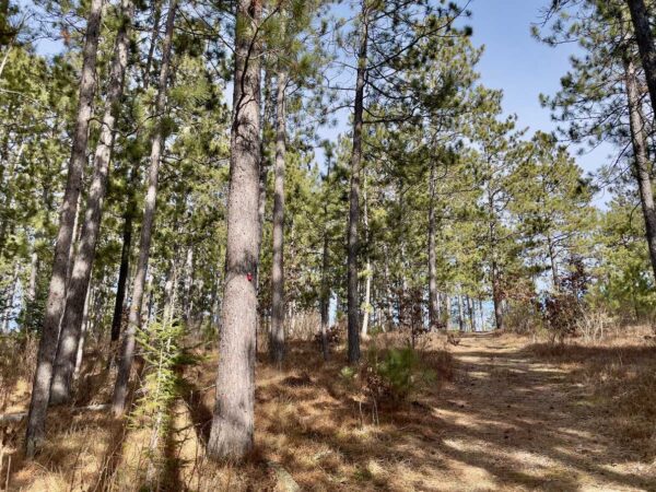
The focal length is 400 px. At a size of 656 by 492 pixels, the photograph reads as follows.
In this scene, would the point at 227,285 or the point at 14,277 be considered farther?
the point at 14,277

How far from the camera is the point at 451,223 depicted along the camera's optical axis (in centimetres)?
1975

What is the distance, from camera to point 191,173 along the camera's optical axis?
35.2 ft

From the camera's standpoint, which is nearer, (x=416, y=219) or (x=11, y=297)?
(x=416, y=219)

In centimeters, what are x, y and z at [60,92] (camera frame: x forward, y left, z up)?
(833, 550, 316)

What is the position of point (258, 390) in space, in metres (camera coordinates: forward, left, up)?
(6.84, 1.17, -2.45)

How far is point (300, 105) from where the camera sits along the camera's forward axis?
11.6m

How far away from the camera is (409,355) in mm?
6574

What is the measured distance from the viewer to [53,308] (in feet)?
15.5

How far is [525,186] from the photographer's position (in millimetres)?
19219

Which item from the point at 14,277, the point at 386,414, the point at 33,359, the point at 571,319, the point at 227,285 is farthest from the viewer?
the point at 14,277

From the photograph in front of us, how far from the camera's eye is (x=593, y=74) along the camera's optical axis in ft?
28.6

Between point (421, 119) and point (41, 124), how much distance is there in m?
9.40

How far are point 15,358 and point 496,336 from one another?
16136 millimetres

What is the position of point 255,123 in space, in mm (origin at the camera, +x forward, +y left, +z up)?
(5207, 935, 1582)

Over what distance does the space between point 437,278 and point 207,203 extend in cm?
1511

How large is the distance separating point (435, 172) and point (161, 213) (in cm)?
1172

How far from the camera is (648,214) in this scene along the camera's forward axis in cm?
920

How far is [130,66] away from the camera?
32.7 feet

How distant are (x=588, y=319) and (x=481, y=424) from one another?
791 cm

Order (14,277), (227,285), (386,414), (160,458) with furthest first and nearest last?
(14,277) → (386,414) → (227,285) → (160,458)

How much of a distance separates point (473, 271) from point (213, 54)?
17635mm

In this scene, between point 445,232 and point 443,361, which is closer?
point 443,361
